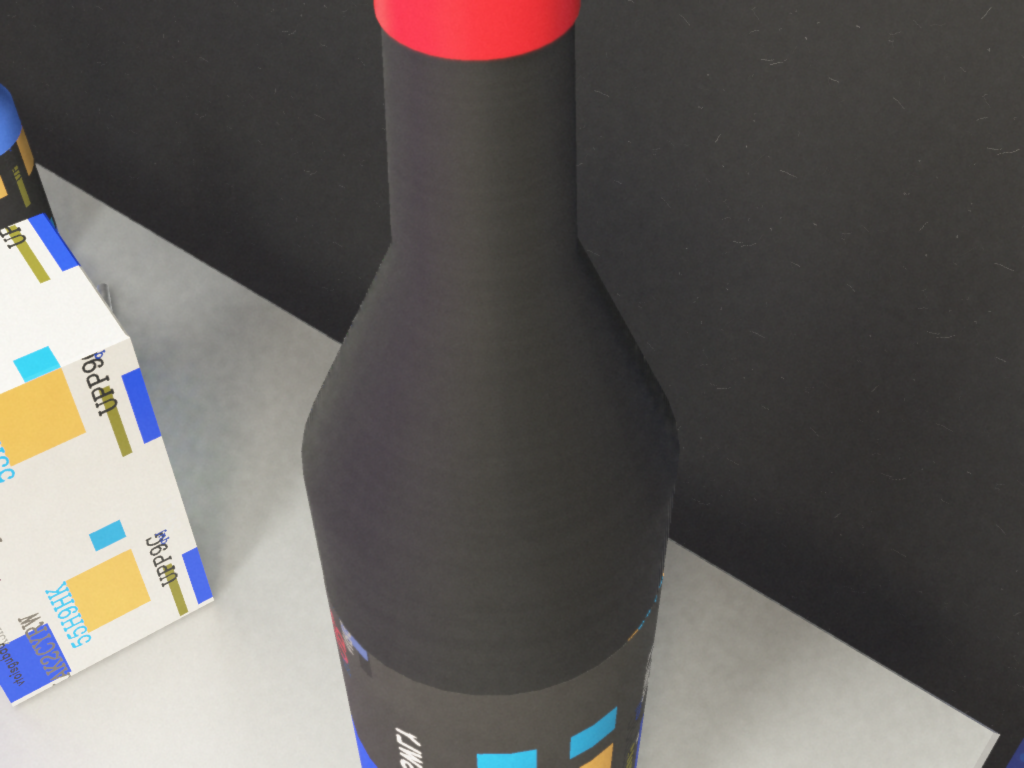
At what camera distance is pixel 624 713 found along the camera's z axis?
0.965ft

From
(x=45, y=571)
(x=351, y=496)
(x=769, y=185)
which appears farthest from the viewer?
(x=769, y=185)

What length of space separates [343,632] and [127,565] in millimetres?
164

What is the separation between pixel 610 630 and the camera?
0.26 meters

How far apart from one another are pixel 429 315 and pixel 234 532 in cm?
28.2

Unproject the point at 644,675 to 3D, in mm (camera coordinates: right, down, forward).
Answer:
(31, 67, 296)

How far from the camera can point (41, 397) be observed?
1.150 feet

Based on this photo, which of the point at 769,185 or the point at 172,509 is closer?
the point at 172,509

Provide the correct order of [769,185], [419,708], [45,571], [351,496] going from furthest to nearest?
[769,185] > [45,571] > [419,708] > [351,496]

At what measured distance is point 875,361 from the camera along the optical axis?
0.54m

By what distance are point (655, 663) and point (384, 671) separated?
187 mm

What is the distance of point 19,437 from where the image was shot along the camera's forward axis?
355mm

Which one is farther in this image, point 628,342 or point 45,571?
point 45,571

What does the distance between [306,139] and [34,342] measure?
375mm

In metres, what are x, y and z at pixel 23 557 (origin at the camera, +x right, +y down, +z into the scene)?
(-0.146, 0.052, 0.384)

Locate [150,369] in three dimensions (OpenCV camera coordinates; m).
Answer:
(-0.149, -0.006, 0.529)

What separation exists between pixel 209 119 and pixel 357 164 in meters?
0.12

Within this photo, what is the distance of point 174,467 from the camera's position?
494 millimetres

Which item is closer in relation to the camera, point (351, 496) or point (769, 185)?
point (351, 496)

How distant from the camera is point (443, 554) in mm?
231

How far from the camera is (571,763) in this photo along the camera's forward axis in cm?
29.1

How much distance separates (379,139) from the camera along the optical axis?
2.181ft
